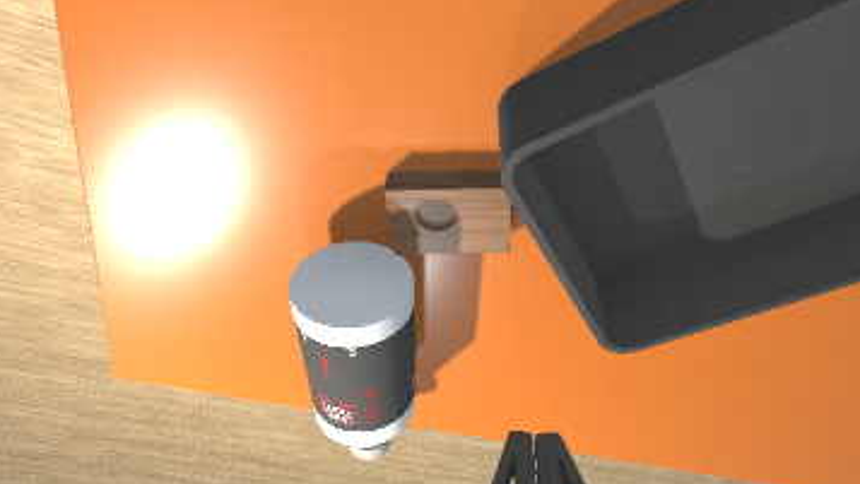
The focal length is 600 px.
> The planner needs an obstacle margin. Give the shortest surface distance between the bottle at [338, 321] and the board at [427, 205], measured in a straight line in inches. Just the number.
0.2
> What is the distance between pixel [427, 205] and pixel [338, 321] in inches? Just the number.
2.9
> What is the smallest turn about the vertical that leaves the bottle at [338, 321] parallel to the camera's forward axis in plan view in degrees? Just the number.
3
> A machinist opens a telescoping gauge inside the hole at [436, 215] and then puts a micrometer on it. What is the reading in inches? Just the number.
0.9
